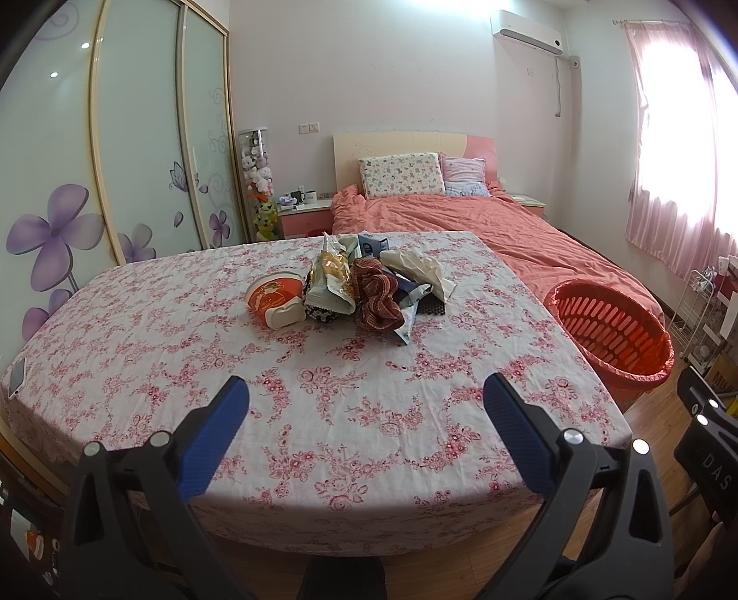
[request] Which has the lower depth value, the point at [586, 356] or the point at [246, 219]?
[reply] point at [586, 356]
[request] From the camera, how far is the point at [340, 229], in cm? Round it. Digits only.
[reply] 157
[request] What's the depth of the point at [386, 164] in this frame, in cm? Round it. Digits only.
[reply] 205
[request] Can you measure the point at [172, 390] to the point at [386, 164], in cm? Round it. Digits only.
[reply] 218
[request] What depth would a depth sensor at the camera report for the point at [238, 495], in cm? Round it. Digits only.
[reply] 17
